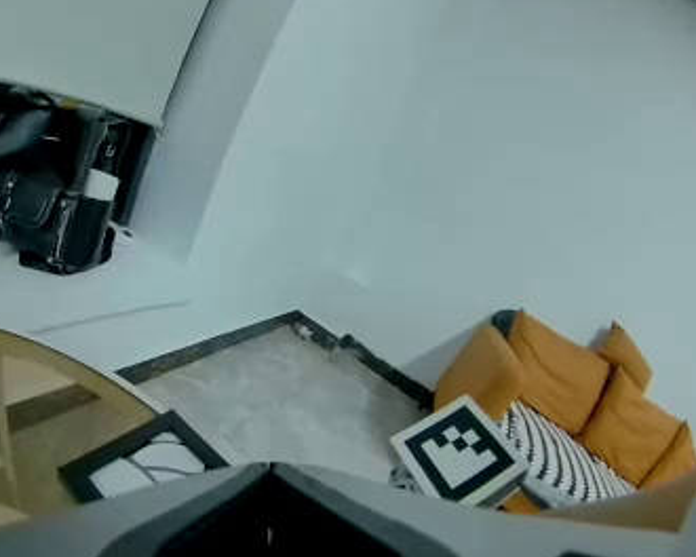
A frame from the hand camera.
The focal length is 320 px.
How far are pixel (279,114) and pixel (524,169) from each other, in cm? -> 119.2 cm
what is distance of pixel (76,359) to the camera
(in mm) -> 230 mm
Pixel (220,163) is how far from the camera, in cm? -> 63.6 cm
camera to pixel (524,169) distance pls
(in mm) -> 1413 mm
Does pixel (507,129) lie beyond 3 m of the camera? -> No
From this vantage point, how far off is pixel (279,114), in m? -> 0.716 m
